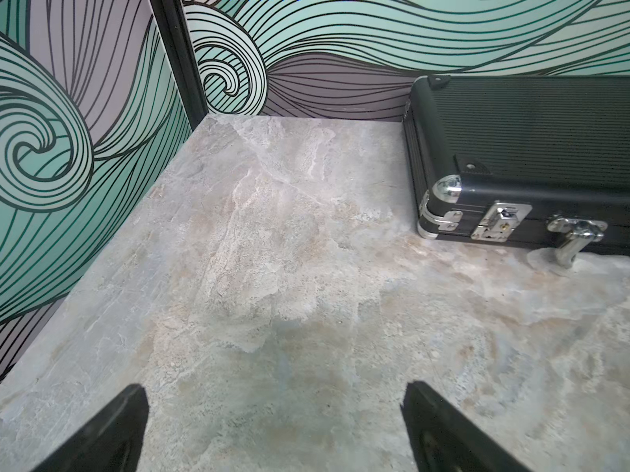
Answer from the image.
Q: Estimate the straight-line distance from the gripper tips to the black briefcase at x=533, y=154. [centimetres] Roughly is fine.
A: roughly 28 centimeters
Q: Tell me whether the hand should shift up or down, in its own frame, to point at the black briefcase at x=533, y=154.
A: up
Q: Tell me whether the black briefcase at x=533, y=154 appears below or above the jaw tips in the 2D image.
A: above
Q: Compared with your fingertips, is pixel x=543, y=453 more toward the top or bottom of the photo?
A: bottom
